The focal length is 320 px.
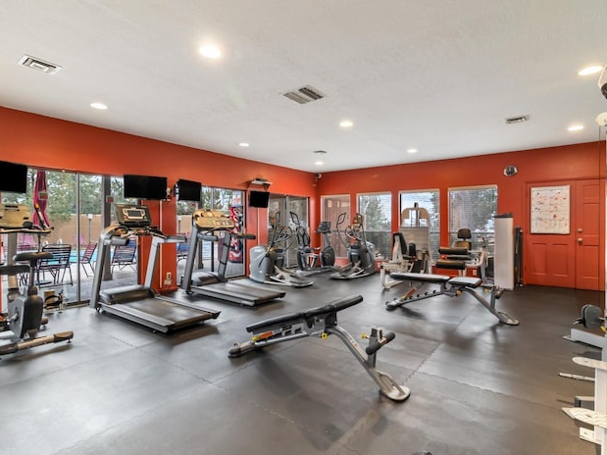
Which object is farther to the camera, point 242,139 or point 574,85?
point 242,139

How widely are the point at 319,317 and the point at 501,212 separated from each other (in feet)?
21.7

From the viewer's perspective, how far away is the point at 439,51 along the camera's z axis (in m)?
3.10

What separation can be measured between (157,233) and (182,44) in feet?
10.1

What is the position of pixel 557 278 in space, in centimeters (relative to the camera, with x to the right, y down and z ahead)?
(552, 112, 701)

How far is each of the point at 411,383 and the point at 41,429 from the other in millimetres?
2835

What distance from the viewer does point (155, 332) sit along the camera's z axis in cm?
417

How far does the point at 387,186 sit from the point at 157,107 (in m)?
6.47

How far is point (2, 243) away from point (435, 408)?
5894 millimetres

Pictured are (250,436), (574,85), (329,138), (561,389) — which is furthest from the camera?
(329,138)

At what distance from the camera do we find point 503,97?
425cm

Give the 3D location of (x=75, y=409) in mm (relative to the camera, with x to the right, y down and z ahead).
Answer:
(-1747, 1390, 2436)

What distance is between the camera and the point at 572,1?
7.81ft

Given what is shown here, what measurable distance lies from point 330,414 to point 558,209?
23.8 feet

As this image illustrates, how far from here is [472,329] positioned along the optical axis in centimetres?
426

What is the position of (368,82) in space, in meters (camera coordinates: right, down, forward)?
(0.76, -1.71, 3.82)

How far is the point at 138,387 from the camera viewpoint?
9.05ft

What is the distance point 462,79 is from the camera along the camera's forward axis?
3727 millimetres

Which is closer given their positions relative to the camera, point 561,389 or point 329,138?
point 561,389

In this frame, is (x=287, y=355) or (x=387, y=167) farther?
(x=387, y=167)

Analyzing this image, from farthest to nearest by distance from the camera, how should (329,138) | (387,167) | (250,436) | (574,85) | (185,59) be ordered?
(387,167), (329,138), (574,85), (185,59), (250,436)

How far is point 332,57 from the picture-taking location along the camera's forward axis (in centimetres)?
323

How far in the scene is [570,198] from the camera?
6849 mm
